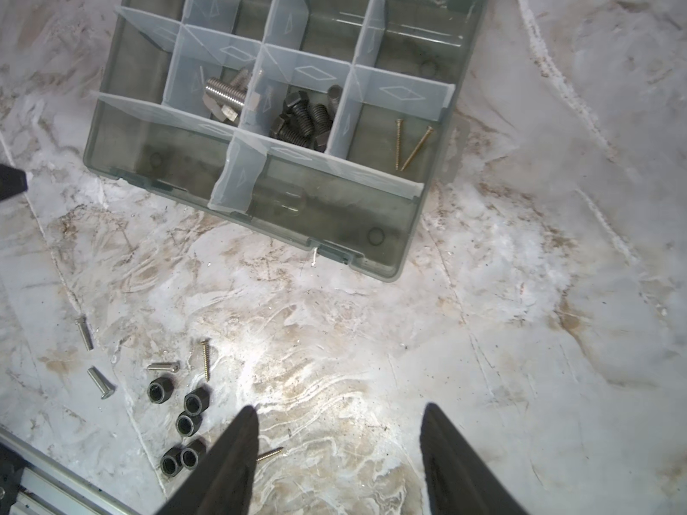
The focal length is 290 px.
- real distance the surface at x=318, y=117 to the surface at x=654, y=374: 32.2 cm
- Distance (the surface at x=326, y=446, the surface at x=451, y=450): 23.3 cm
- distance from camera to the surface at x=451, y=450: 7.3 cm
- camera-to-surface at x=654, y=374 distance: 22.1 cm
